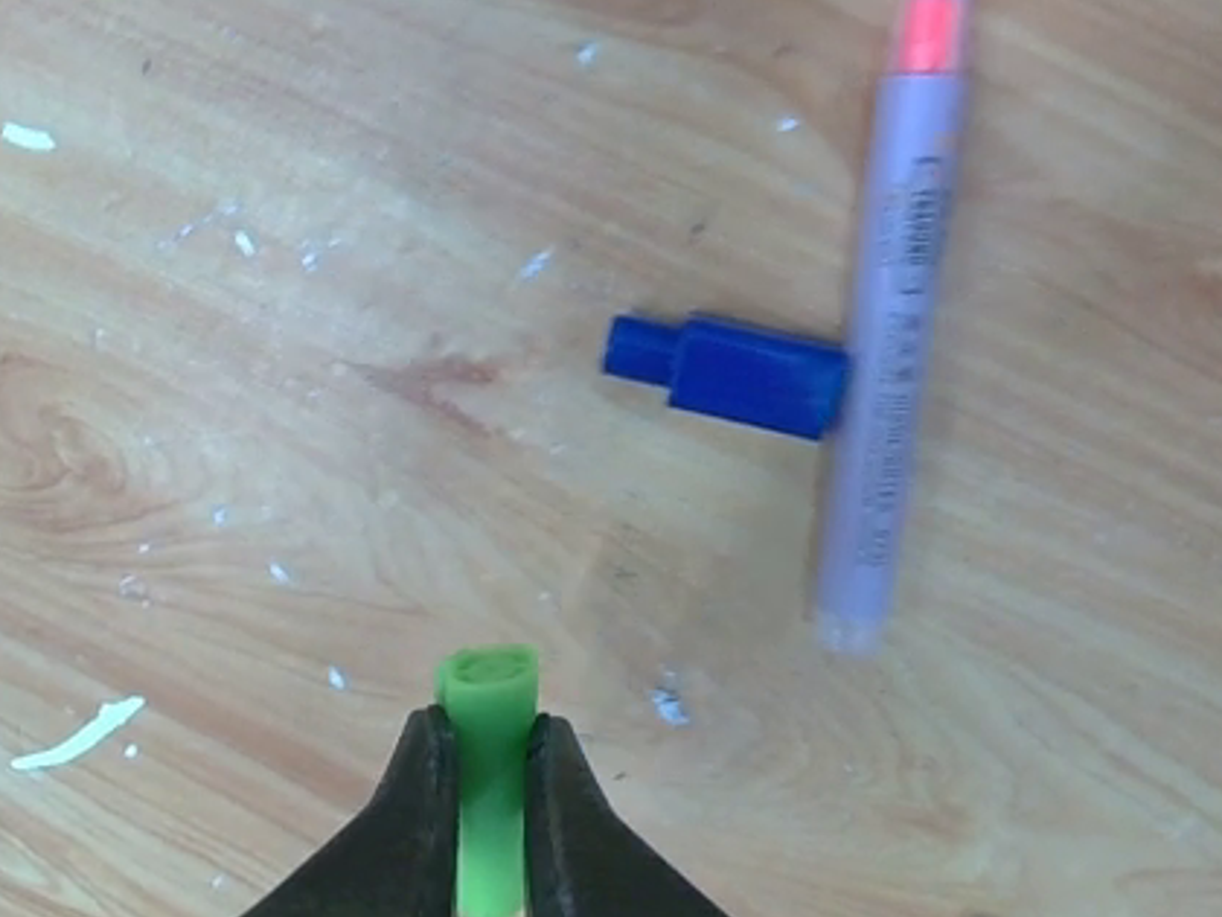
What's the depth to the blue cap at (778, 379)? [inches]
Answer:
6
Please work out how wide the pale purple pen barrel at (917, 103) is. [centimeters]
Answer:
1
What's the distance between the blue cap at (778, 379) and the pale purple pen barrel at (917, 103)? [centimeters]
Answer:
4
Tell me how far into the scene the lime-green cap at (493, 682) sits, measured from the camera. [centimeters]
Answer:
14
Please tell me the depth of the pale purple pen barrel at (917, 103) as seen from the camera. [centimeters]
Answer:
14
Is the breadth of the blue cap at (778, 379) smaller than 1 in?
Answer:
Yes.
